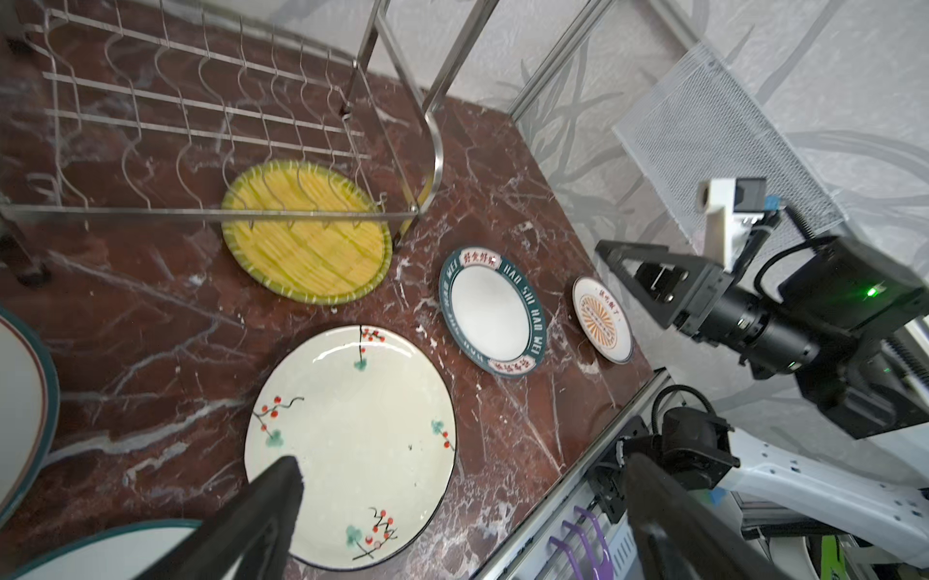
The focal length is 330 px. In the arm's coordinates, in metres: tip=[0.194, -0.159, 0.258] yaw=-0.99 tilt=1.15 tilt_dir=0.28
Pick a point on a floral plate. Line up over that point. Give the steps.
Floral plate: at (352, 442)
Going straight down, the gripper lands at: (287, 510)
Gap right in the image ≈ 0.042 m
Gap up in the image ≈ 0.051 m
Image right, in the arm's axes = (cos(yaw), sin(yaw)) = (cos(-0.99), sin(-0.99)) = (0.549, -0.836)
Image up, in the arm's axes = (-sin(yaw), cos(yaw)) = (0.836, 0.549)
Move = gap right × image right + gap up × image up = 0.042 × (0.549, -0.836) + 0.051 × (0.836, 0.549) = (0.066, -0.007) m
Goal = tip + move = (0.194, -0.159) + (0.066, -0.007) = (0.260, -0.166) m
Length of the move = √(0.066² + (-0.007)²) = 0.066 m
Lined up to begin with (within 0.02 m)? 0.066 ≥ 0.02, so no
